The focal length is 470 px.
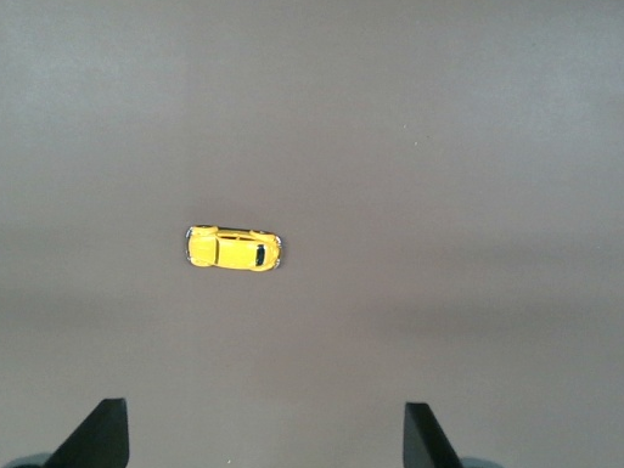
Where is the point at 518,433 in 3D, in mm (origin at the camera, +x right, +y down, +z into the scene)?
(272, 263, 617)

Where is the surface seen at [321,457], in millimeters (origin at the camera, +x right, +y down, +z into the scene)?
(13, 300, 624)

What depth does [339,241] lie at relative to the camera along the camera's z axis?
0.564 meters

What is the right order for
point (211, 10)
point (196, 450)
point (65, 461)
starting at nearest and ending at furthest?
point (65, 461), point (211, 10), point (196, 450)

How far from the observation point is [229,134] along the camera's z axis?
53.7cm

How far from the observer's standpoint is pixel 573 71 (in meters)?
0.526

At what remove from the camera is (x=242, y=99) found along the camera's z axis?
20.82 inches

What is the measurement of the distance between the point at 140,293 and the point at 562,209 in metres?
0.517

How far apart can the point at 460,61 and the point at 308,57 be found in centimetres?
16.8

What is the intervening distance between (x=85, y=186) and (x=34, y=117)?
94mm

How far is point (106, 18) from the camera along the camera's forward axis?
1.666 feet

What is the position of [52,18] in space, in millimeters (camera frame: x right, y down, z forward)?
(-283, -235, 507)

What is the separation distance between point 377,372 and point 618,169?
1.222 feet

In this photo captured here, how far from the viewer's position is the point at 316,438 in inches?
24.31

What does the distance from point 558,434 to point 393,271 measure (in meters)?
0.319

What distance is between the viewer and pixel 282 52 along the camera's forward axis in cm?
51.9

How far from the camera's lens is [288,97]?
0.529m

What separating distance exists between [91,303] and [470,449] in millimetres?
525

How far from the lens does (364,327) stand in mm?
586

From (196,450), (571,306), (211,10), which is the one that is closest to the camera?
(211,10)

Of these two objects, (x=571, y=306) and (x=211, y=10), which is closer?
(x=211, y=10)

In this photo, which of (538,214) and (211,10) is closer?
(211,10)

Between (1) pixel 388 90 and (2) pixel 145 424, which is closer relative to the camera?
(1) pixel 388 90
